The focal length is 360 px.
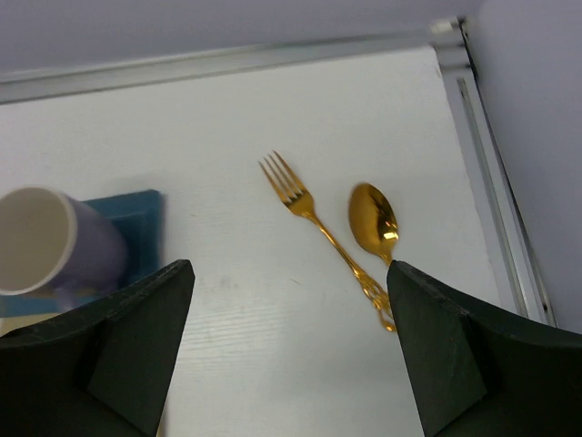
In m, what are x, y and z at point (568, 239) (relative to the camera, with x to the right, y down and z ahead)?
(0.255, 0.021, 0.322)

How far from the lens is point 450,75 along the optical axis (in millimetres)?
410

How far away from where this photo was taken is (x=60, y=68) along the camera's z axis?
1.439 ft

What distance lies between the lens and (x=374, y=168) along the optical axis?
0.37 metres

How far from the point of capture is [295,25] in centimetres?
39.5

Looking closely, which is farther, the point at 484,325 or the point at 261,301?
the point at 261,301

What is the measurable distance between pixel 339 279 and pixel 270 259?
2.68 inches

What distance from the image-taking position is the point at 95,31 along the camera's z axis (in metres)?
0.39

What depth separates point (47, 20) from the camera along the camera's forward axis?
1.222 feet

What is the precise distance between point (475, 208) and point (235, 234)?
0.24 m

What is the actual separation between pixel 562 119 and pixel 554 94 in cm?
2.6

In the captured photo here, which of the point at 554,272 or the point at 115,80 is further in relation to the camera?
the point at 115,80

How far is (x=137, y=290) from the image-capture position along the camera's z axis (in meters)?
0.11

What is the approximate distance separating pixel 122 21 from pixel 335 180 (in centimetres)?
28.3

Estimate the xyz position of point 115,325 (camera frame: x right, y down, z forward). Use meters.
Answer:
(-0.042, 0.026, 0.086)

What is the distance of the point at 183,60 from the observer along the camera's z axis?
434 mm

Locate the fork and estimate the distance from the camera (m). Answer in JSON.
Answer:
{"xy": [305, 212], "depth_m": 0.356}

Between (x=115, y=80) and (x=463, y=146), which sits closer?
(x=463, y=146)
